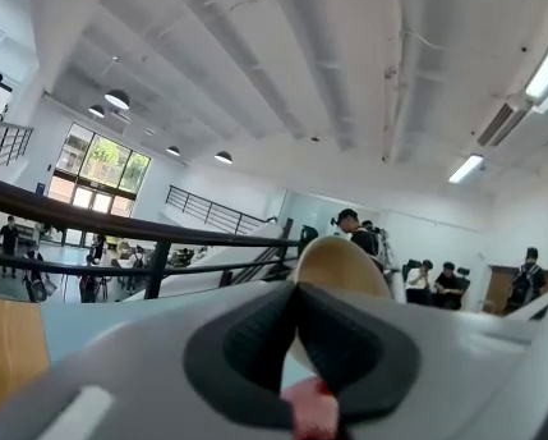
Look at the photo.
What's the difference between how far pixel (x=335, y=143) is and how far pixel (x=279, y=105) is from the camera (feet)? The gap is 2.9 ft.
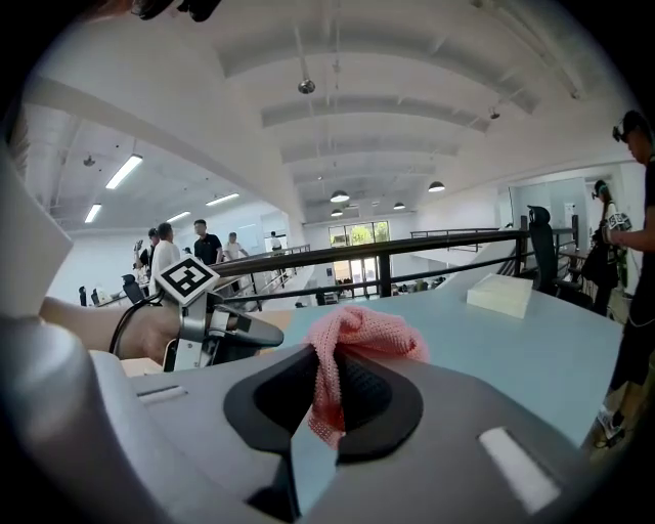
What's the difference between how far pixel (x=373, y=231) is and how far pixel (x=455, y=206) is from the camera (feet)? The gap is 8.4 ft.
